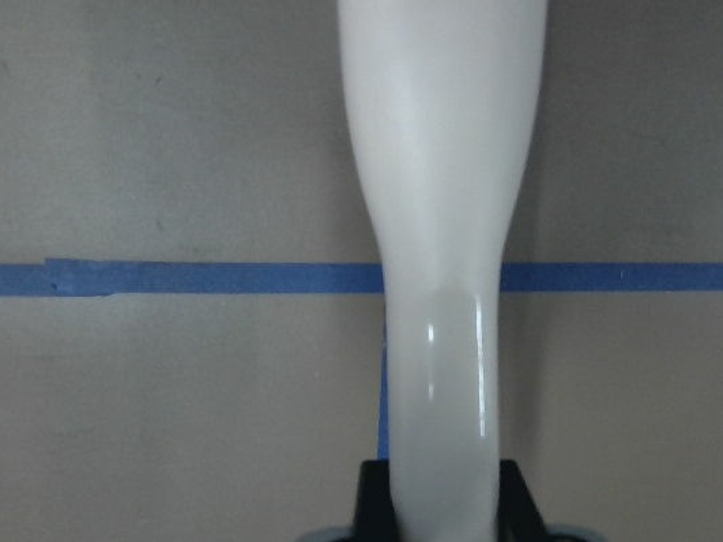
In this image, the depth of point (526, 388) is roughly 21.0 centimetres.
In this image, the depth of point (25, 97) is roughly 16.7 centimetres.
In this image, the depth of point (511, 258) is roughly 19.3 centimetres.
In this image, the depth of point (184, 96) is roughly 16.9 centimetres.
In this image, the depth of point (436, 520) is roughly 12.8 centimetres.
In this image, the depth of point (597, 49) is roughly 17.2 centimetres.
